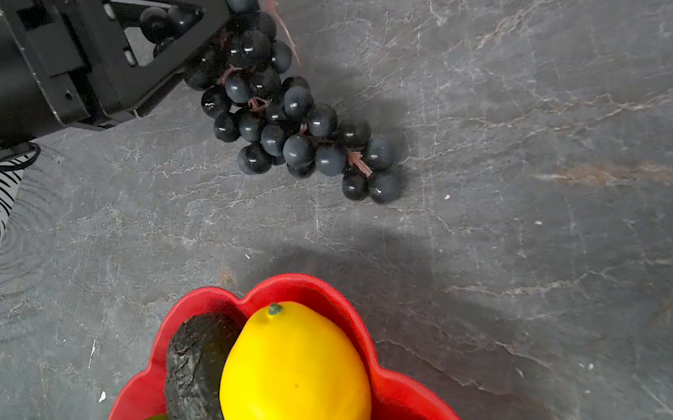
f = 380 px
Input: Which is more close to camera, pixel (54, 270) or pixel (309, 271)?
1: pixel (54, 270)
2: pixel (309, 271)
Output: 2: pixel (309, 271)
Input: What's the as-the-crow-flies distance from pixel (54, 270) to pixel (433, 137)?
1: 916 millimeters
2: 459 millimeters
Output: 2: 459 millimeters
Input: camera to pixel (301, 88) distance pls
1: 480 millimeters
2: 224 millimeters
3: 1030 millimeters
Output: 2: 224 millimeters
Input: Give me the range from the camera to pixel (414, 107).
1: 112 millimeters
2: 236 millimeters
Output: 2: 236 millimeters
Input: Need depth of pixel (431, 366) from the camera.
1: 125 millimeters
2: 195 millimeters
Output: 2: 195 millimeters
